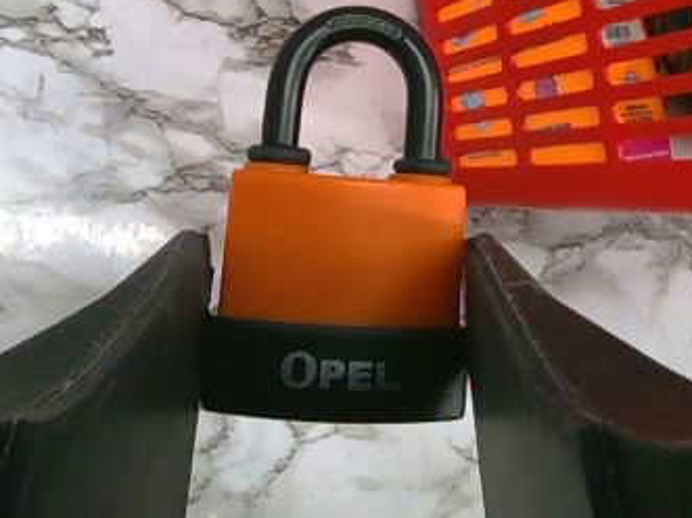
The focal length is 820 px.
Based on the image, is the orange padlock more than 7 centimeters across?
no
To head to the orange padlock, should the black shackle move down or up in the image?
down
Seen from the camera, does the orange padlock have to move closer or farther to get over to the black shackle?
farther
